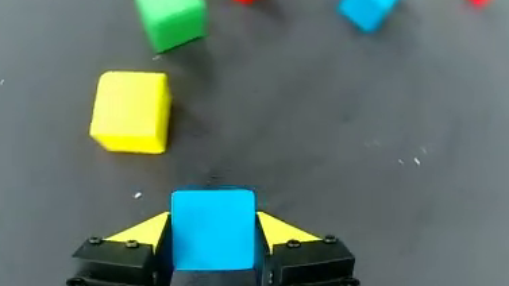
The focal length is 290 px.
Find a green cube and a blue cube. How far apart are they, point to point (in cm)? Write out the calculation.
Green cube: at (170, 7), depth ~ 14.3 cm
Blue cube: at (212, 223), depth ~ 9.4 cm
Difference in the image plane ~ 9.8 cm
Depth difference = 14.3 - 9.4 = 4.9 cm
Straight-line distance = sqrt(difference in the image plane**2 + depth difference**2) = sqrt(9.8**2 + 4.9**2) = 11.0 cm
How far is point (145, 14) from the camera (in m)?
0.143
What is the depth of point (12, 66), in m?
0.159
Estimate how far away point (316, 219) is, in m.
0.134
